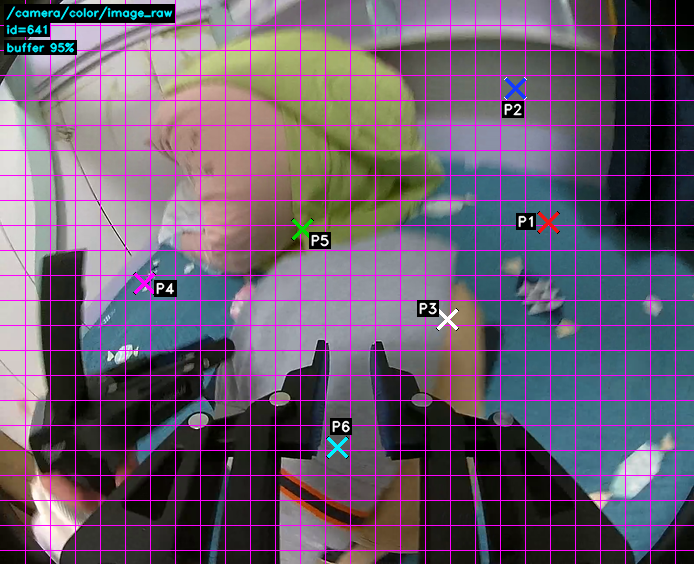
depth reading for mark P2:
43.3 cm
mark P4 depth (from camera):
70.2 cm
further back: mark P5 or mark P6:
Mark P5
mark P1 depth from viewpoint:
41.7 cm
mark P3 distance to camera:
20.7 cm
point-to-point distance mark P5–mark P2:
63.5 cm
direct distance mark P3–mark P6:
12.9 cm
